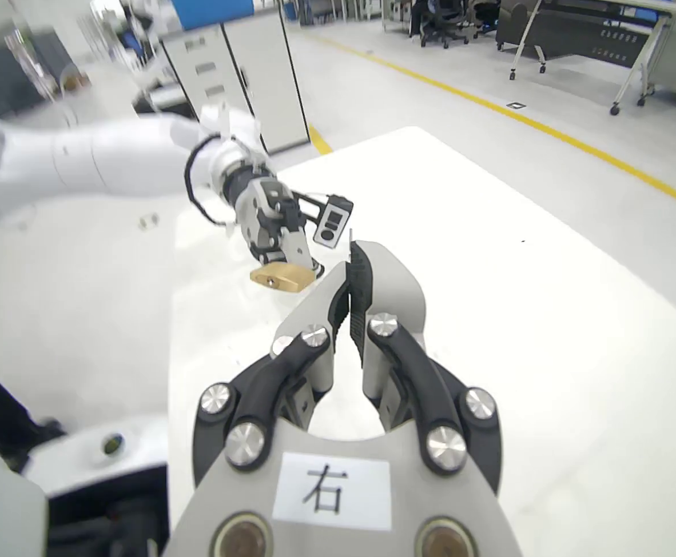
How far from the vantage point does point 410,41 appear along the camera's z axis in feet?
13.001

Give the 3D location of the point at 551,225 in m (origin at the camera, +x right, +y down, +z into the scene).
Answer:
(0.325, -0.080, 0.397)

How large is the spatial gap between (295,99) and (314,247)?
2157 millimetres

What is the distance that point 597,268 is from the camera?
339mm

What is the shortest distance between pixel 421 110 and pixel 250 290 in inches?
104.25

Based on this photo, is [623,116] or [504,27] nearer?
[623,116]

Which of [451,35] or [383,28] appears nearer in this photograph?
[451,35]

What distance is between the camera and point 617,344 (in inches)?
11.02

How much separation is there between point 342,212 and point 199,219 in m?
0.397

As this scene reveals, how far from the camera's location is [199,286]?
0.459 metres

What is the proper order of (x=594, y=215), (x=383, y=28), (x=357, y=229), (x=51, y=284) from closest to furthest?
(x=357, y=229), (x=594, y=215), (x=51, y=284), (x=383, y=28)

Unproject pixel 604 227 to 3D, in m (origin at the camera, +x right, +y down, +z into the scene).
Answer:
(1.306, -0.244, 1.245)

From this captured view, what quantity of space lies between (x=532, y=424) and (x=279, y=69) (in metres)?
2.440

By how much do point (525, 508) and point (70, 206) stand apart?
3.983m

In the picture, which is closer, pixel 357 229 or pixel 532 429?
pixel 532 429

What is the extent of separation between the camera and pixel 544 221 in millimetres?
403

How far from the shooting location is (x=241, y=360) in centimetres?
36.2

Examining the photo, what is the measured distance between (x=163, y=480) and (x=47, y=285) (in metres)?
2.306

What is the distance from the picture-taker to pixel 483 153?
1789 mm

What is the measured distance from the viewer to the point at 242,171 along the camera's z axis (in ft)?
1.024

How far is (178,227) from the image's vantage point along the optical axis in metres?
0.583

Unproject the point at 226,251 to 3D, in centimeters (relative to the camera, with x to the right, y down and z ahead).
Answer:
(-20.2, -5.1, 49.8)

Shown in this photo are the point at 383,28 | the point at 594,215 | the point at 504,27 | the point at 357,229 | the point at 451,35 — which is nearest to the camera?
the point at 357,229
